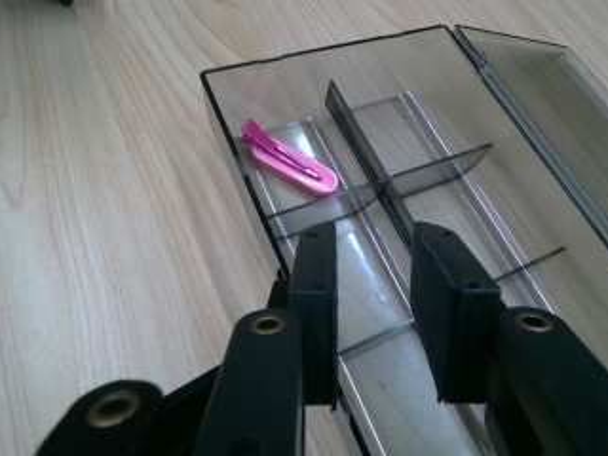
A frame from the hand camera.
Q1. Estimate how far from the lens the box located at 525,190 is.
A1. 20.1 centimetres

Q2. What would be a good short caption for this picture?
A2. Gripper above a divided see-through box

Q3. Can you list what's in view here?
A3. A pink clip, a clear box with dividers and an open lid, a wooden surface, and black gripper jaws.

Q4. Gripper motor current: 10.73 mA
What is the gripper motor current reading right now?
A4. 10.73 mA

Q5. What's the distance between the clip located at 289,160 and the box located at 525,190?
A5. 12.0 centimetres

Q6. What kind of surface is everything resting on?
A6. A light wood-grain surface

